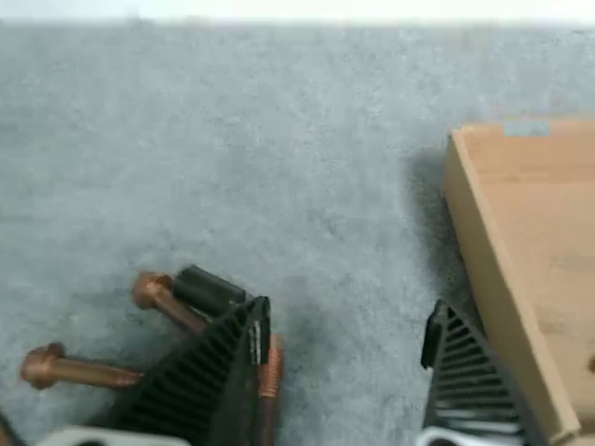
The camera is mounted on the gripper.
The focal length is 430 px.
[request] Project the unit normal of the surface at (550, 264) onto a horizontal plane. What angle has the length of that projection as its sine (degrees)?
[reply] 1°
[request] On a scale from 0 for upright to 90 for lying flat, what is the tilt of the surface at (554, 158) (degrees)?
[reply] 8°
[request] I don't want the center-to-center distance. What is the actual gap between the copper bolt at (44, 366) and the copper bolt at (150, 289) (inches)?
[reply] 1.0 inches
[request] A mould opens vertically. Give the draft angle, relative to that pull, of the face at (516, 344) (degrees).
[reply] 1°
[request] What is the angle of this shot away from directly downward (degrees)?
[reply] 41°
